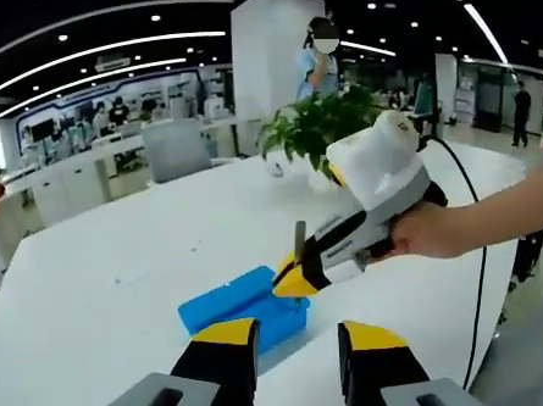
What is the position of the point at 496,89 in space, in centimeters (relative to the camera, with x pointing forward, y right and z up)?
(361.3, 483.4, 250.9)

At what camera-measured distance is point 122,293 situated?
1.497 ft

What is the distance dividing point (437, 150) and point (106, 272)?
153.2 centimetres

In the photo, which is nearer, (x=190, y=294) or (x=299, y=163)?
(x=190, y=294)

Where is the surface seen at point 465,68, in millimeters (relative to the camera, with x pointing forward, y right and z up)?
(4017, 4312, 3080)

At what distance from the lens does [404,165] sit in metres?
0.175

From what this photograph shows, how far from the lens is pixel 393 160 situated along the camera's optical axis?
0.172m

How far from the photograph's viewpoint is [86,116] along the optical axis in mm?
3964

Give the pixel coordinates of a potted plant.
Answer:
(317,122)

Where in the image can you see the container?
(244, 306)

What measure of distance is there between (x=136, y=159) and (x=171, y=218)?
4.090m

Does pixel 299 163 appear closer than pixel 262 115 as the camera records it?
Yes

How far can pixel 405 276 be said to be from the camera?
1.404ft

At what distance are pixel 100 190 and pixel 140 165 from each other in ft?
7.226

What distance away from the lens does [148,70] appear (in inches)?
173.26

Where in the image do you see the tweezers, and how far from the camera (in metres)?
[299,239], 0.269 metres

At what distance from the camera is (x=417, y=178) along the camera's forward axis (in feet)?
0.585

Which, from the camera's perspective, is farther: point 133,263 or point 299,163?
point 299,163

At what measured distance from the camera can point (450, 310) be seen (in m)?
0.327

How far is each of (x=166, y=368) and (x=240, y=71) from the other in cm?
379.5
